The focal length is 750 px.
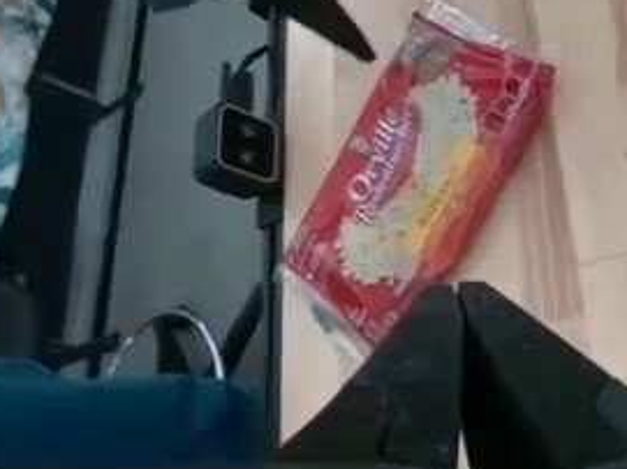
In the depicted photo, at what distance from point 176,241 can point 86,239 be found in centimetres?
45.1

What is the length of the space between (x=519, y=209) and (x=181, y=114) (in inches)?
79.02

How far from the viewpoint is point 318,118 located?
0.463 metres

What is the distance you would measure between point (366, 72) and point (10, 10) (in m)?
2.256

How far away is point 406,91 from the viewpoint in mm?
394

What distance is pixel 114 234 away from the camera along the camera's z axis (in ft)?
7.772

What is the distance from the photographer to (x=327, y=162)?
0.448 m

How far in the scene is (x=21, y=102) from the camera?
234.2cm

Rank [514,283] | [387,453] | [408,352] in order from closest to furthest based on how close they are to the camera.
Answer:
1. [387,453]
2. [408,352]
3. [514,283]

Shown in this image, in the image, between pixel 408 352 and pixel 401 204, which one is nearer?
pixel 408 352

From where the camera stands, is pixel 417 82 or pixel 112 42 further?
pixel 112 42

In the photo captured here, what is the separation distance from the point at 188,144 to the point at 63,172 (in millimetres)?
474

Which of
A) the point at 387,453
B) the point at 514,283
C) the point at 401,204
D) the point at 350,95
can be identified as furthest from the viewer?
the point at 350,95

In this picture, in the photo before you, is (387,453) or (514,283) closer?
(387,453)

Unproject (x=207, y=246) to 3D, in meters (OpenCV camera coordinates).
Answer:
(-0.270, 0.027, 1.979)

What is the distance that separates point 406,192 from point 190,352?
1477mm

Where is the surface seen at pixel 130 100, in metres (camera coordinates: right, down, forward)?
(-0.602, -0.449, 2.528)

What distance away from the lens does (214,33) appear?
7.383 ft

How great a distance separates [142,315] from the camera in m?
2.109

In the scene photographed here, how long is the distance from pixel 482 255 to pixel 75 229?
7.218 ft

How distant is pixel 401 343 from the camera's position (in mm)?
84

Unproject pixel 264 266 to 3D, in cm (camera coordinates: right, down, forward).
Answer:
(-2.8, 1.9, 46.4)

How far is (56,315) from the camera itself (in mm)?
2286
